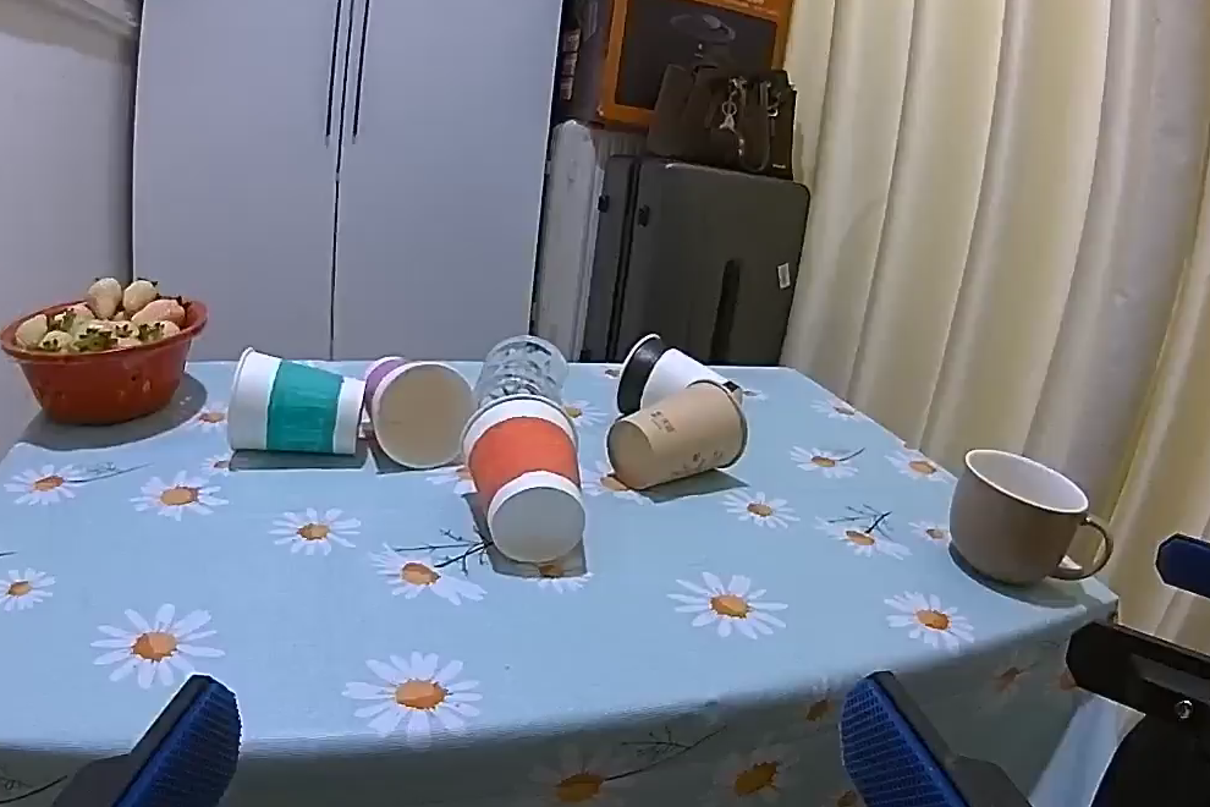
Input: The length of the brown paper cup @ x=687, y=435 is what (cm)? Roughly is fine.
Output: 10 centimeters
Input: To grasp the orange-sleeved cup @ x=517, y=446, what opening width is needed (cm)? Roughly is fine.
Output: 6 centimeters
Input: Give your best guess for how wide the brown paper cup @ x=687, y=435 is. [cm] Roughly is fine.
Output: 6 centimeters
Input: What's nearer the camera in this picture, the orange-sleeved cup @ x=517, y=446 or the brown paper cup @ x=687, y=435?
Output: the orange-sleeved cup
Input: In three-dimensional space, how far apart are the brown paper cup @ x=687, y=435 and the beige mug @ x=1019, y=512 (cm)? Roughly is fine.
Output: 24 centimeters
